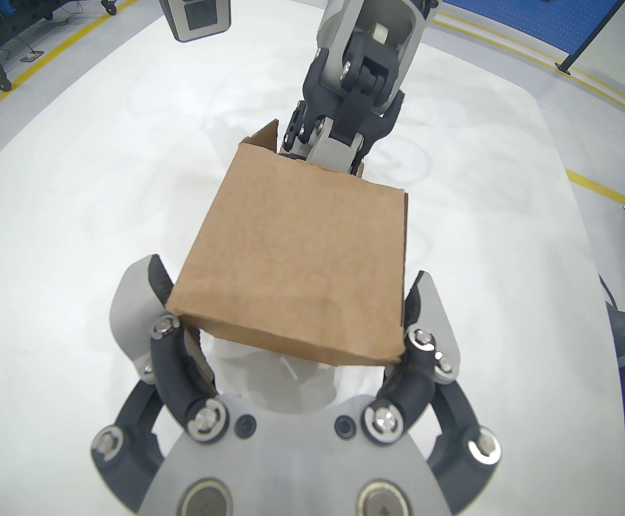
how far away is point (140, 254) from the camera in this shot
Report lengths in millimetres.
159 mm.

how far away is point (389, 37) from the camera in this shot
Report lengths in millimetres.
105 mm.

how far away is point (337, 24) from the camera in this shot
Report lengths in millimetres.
102 mm.

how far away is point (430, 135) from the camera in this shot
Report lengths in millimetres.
264 mm.

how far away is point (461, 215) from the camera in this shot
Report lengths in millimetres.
218 mm.

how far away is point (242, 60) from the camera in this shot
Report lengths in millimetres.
271 mm.

